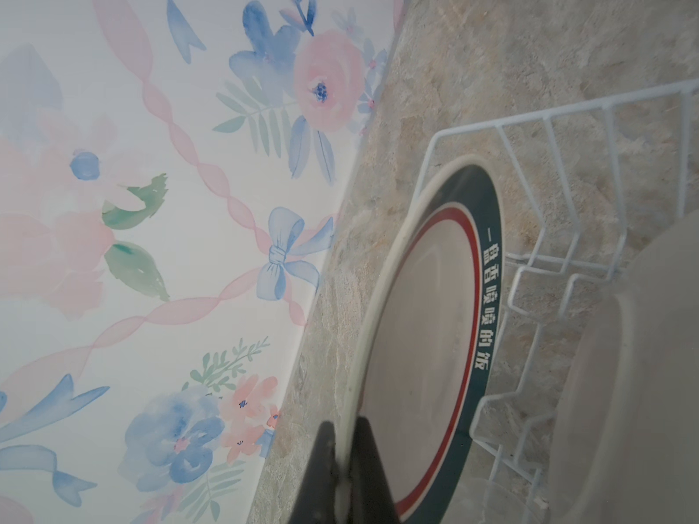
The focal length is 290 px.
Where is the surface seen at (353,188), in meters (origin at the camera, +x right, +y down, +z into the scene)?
(0.005, -0.112, 0.483)

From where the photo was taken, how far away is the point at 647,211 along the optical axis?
0.215 metres

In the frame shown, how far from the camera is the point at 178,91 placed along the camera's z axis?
0.362 metres

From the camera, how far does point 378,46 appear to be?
1.698 ft

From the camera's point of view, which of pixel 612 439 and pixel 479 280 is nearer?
pixel 612 439

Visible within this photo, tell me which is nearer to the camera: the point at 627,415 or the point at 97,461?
the point at 627,415

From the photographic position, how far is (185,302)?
0.405 meters

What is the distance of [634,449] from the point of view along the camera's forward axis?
9.3 cm

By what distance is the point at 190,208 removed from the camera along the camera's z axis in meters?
0.391

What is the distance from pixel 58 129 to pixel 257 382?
404 millimetres

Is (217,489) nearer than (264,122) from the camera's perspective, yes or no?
No

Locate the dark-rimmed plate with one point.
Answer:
(419, 317)

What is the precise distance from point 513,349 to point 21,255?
1.654ft

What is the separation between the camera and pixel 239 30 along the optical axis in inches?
15.41

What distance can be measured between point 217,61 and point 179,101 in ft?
0.232

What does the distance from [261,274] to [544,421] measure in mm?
386

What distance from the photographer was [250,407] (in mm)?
488

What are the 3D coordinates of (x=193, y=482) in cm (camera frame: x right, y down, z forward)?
(-25.0, 33.0, 45.1)
